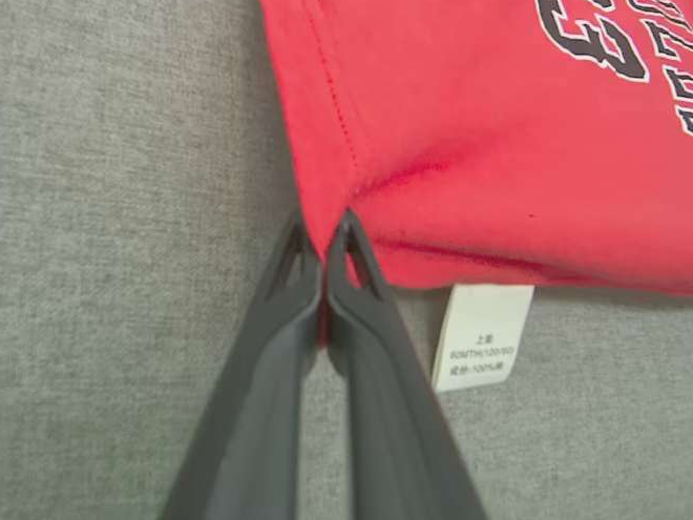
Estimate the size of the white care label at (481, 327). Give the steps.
Physical span ≈ 3.0 cm
Edge pixels: (466, 388), (493, 285)
Span in the image = √((493 - 466)² + (388 - 285)²) = 106 px
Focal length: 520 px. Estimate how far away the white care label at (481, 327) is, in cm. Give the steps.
Distance = focal length × physical span / span in the image = 520 × 3.0 / 106 = 14.7 cm
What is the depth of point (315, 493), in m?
0.11
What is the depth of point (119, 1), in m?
0.13
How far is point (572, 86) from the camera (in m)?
0.21
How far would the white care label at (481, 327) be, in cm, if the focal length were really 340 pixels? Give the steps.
Distance = focal length × physical span / span in the image = 340 × 3.0 / 106 = 9.6 cm
